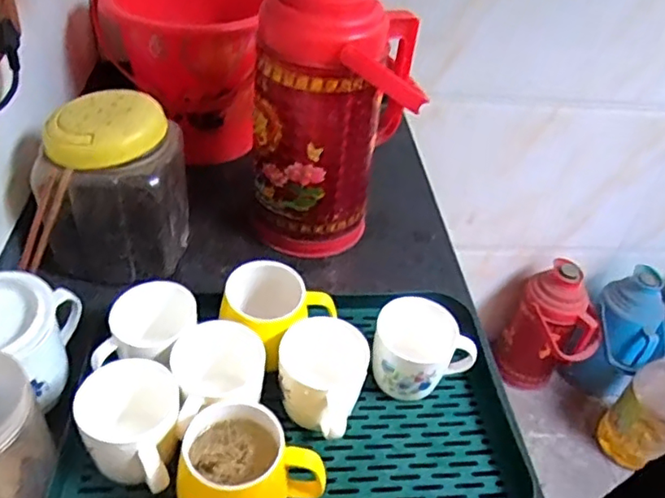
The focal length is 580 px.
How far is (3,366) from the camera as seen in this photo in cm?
45.3

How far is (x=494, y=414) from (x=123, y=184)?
0.462 meters

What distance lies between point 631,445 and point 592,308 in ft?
1.112

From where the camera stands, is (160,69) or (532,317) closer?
(160,69)

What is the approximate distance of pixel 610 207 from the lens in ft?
4.608

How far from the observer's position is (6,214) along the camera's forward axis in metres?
0.664

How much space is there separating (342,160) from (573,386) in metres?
1.181

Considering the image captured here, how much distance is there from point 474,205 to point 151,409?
1002 millimetres

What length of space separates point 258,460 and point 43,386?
0.721ft

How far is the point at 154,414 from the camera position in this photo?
0.571m

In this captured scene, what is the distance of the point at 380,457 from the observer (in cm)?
56.4

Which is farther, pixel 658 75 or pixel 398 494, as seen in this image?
pixel 658 75

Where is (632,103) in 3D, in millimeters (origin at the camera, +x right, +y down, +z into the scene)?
(615, -298, 1192)

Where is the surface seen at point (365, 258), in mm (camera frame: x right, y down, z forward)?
(45, 13, 801)

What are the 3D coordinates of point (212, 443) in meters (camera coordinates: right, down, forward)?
(-0.101, 0.164, 0.490)

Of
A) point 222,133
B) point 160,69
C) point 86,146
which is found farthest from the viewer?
point 222,133

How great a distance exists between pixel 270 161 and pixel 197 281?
18.6 cm

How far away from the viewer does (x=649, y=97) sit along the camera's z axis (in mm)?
1193

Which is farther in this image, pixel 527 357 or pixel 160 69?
pixel 527 357

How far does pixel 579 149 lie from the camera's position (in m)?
1.282

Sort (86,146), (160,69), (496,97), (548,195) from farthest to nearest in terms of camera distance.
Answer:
(548,195)
(496,97)
(160,69)
(86,146)

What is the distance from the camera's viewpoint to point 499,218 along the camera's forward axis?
1414 mm

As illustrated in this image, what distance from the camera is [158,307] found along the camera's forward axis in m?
0.618
